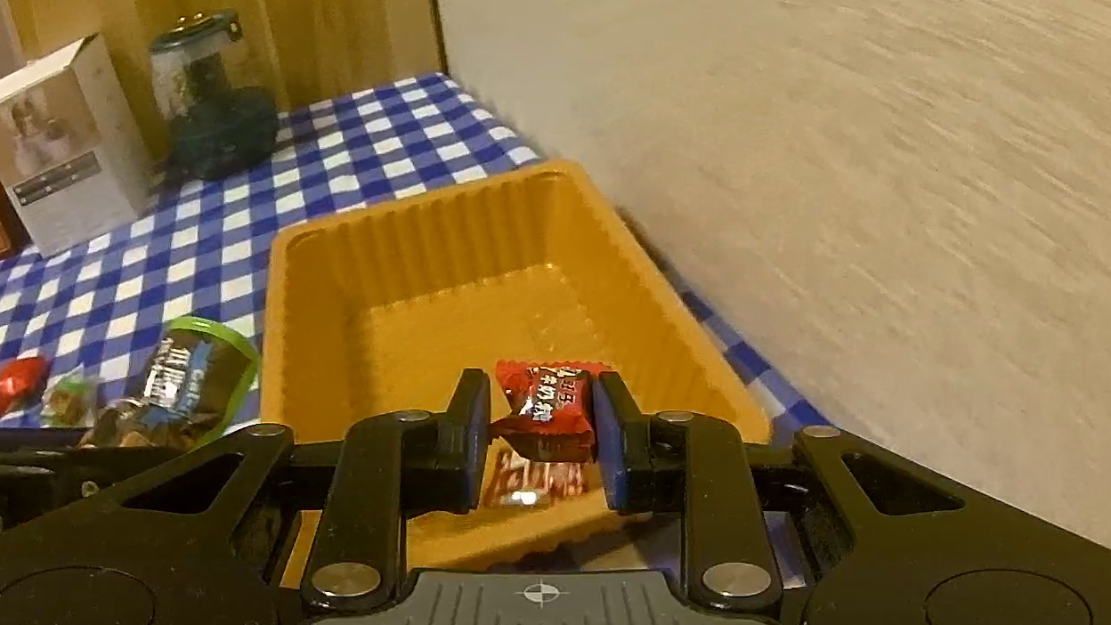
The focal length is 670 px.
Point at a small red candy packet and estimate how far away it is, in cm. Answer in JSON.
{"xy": [549, 426], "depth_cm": 13.0}
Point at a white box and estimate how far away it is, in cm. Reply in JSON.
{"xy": [60, 132], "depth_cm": 53.0}
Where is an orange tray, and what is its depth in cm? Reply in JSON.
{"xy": [520, 264], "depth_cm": 46.6}
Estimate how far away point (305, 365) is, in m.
0.347
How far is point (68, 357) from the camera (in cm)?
43.9
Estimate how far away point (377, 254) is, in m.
0.440
